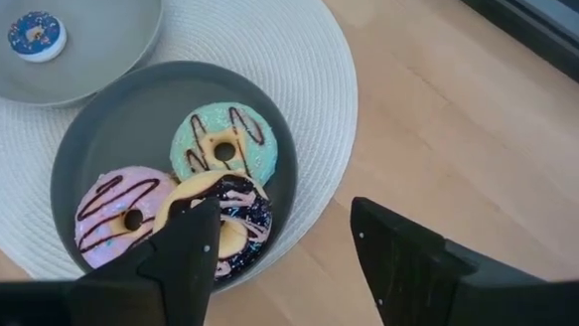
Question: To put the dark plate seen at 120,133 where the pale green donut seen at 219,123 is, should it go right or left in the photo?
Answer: right

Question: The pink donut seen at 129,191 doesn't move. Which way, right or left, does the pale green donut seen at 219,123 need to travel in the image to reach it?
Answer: left

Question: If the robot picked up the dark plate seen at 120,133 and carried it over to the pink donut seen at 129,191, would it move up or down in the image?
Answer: down

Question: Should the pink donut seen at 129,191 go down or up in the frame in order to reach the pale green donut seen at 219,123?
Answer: up

